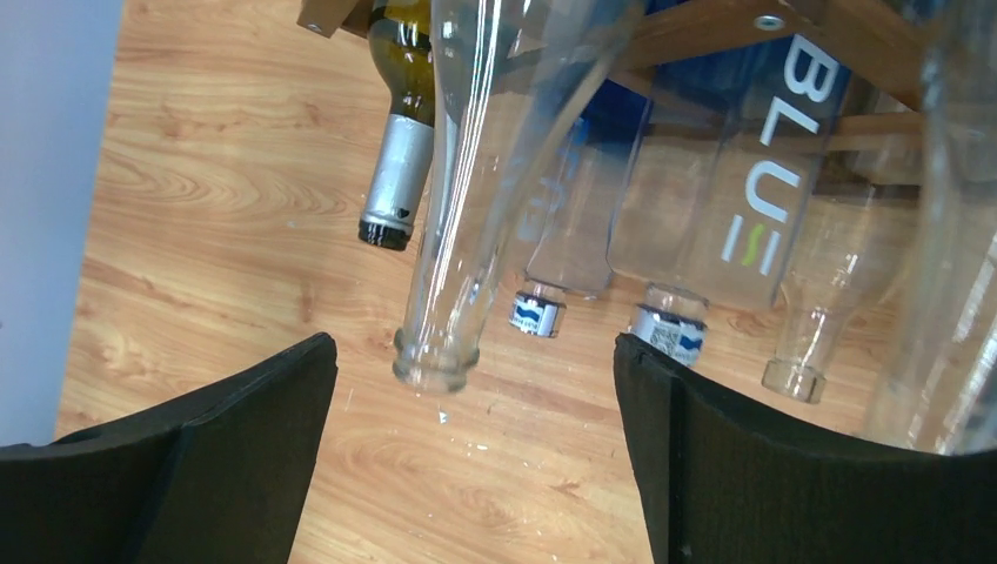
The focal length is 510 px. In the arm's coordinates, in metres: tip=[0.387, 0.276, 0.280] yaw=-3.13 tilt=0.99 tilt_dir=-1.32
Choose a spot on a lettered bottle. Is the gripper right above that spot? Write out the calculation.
Lettered bottle: at (753, 176)
Spot straight below the gripper: (599, 330)
Gap right in the picture ≈ 0.087 m
Gap up in the picture ≈ 0.065 m
Picture right, in the arm's axes = (cos(yaw), sin(yaw)) = (cos(-3.13), sin(-3.13)) = (-1.000, -0.012)
Picture up, in the arm's axes = (-sin(yaw), cos(yaw)) = (0.012, -1.000)
Move = gap right × picture right + gap up × picture up = 0.087 × (-1.000, -0.012) + 0.065 × (0.012, -1.000) = (-0.086, -0.066) m
Goal = tip + move = (0.387, 0.276) + (-0.086, -0.066) = (0.301, 0.210) m
Length of the move = √((-0.086)² + (-0.066)²) = 0.108 m
Lined up (within 0.02 m)? 0.108 ≥ 0.02, so no
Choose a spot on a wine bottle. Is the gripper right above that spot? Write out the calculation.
Wine bottle: at (397, 176)
Spot straight below the gripper: (599, 330)
Gap right in the picture ≈ -0.078 m
Gap up in the picture ≈ 0.081 m
Picture right, in the arm's axes = (cos(yaw), sin(yaw)) = (cos(-3.13), sin(-3.13)) = (-1.000, -0.012)
Picture up, in the arm's axes = (-sin(yaw), cos(yaw)) = (0.012, -1.000)
Move = gap right × picture right + gap up × picture up = -0.078 × (-1.000, -0.012) + 0.081 × (0.012, -1.000) = (0.079, -0.080) m
Goal = tip + move = (0.387, 0.276) + (0.079, -0.080) = (0.466, 0.196) m
Length of the move = √(0.079² + (-0.080)²) = 0.112 m
Lined up (within 0.02 m)? 0.112 ≥ 0.02, so no
